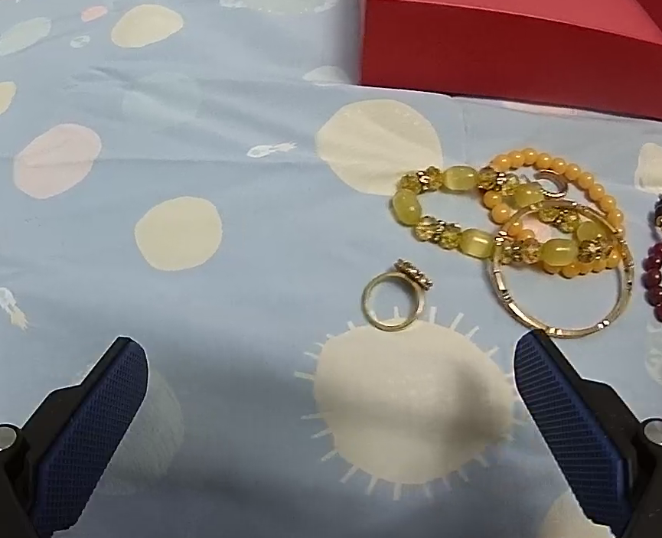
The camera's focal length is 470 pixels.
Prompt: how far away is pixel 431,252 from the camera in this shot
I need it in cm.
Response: 17.1

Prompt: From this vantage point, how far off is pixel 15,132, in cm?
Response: 19.9

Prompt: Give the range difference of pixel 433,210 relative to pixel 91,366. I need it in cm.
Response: 3.5

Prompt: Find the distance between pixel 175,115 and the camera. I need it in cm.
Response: 20.2

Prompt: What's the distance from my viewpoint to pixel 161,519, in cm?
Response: 12.3

